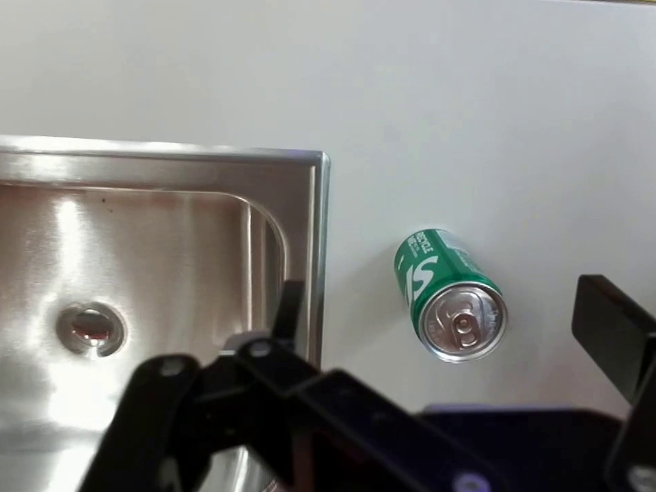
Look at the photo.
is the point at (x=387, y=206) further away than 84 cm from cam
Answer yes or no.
No.

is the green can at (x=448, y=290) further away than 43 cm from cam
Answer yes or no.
No.

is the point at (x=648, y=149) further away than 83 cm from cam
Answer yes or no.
No.

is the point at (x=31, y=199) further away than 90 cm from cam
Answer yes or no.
No.

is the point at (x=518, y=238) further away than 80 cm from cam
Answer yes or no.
No.

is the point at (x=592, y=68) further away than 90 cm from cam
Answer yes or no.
No.

